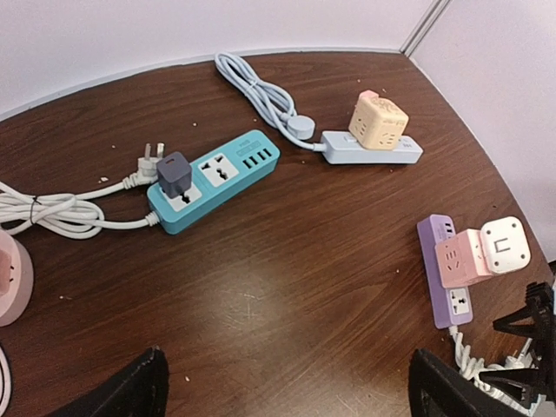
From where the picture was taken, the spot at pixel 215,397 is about 24.0cm away.
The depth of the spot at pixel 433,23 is 60.2cm.
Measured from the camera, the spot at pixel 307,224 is 35.1cm away.
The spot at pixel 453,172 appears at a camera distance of 49.5cm.
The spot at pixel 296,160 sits 38.8cm from the camera.
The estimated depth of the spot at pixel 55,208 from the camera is 23.9cm.
